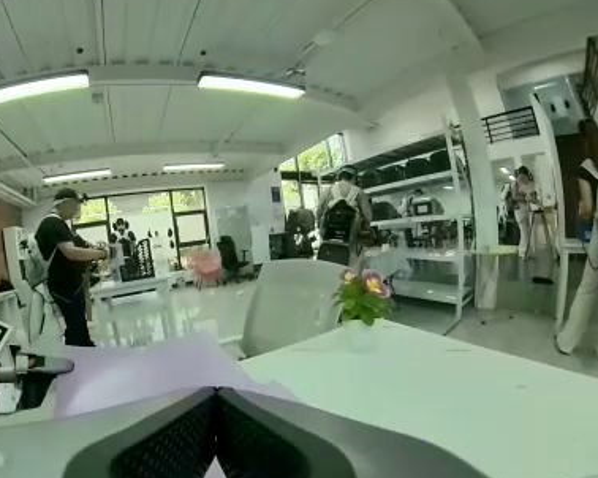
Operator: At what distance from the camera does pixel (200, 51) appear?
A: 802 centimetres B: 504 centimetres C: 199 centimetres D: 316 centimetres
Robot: C: 199 centimetres
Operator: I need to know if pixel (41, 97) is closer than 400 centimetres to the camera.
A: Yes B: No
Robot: A: Yes
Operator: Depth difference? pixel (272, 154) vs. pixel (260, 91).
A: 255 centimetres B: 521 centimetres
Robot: A: 255 centimetres
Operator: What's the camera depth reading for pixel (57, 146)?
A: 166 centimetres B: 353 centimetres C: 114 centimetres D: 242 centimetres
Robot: D: 242 centimetres
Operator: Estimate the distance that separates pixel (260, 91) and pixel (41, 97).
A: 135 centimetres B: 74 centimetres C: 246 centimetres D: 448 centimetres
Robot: C: 246 centimetres
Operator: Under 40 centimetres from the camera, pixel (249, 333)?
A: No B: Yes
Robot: A: No
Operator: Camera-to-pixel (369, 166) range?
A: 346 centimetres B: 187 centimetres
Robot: A: 346 centimetres
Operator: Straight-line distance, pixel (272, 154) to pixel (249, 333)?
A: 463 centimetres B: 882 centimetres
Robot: A: 463 centimetres
